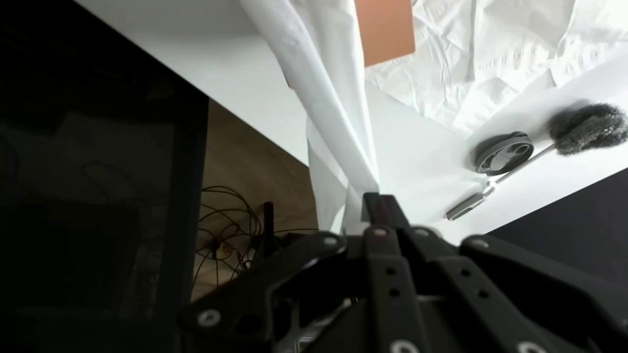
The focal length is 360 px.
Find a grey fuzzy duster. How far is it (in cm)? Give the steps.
Location: (588, 128)
Opposite edges: (584, 106), (593, 149)
Apparent span = sqrt((593 - 584)^2 + (149 - 106)^2) = 44 px
Actual span ≈ 6.4 cm
Depth = focal length * actual span / apparent span = 360 * 6.4 / 44 = 52.4 cm
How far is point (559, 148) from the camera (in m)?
0.54
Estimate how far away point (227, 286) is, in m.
0.10
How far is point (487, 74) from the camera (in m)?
0.48
